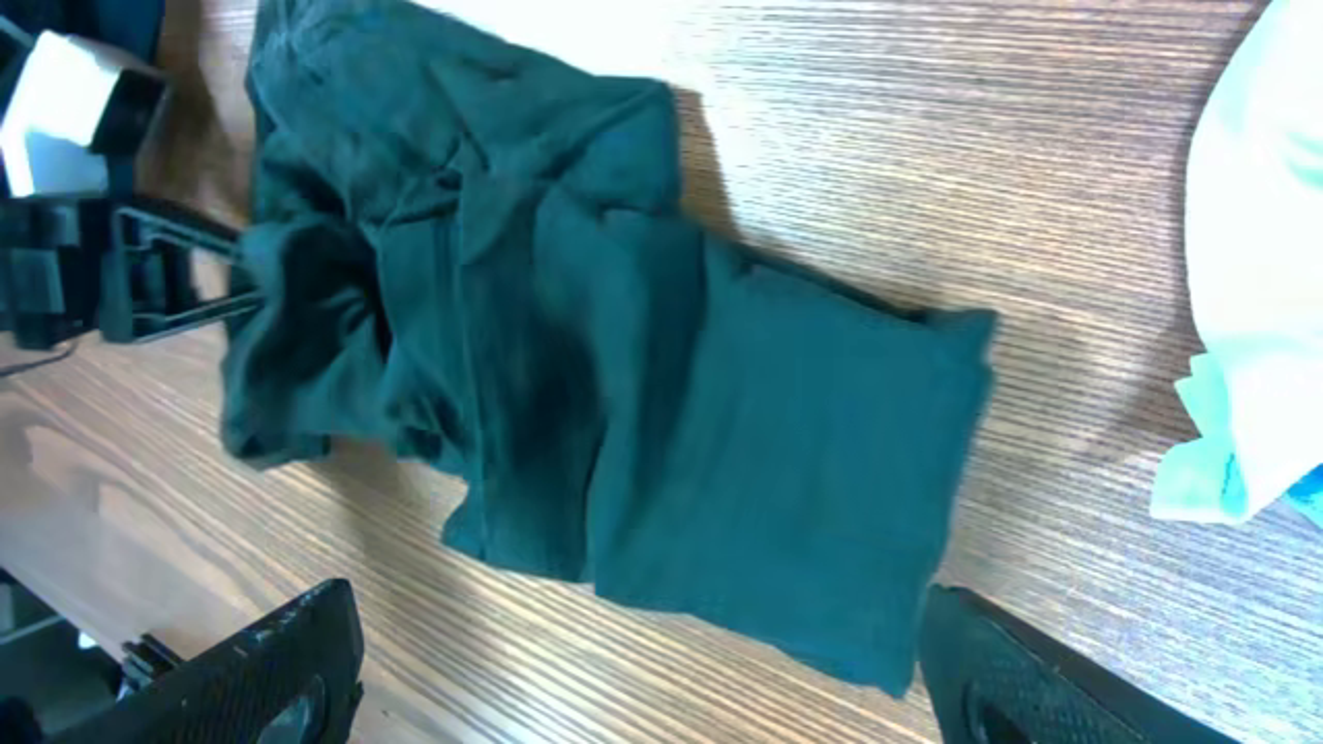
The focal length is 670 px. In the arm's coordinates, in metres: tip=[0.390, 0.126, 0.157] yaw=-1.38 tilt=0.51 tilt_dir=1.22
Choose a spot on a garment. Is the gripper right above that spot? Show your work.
Garment: pixel (699, 422)
Where the gripper would land: (852, 401)
Error right in the image ~ -0.055 m
Error up in the image ~ -0.013 m
Image right, in the arm's axes = (cos(yaw), sin(yaw)) = (cos(-1.38), sin(-1.38)) = (0.190, -0.982)
Image up, in the arm's axes = (-sin(yaw), cos(yaw)) = (0.982, 0.190)
Move = error right * image right + error up * image up = -0.055 * (0.190, -0.982) + (-0.013) * (0.982, 0.190) = (-0.023, 0.052) m
Goal = tip + move = (0.390, 0.126) + (-0.023, 0.052) = (0.367, 0.178) m
Length of the move = sqrt((-0.023)**2 + 0.052**2) = 0.057 m
Lined up (within 0.02 m)? 0.057 >= 0.02, so no
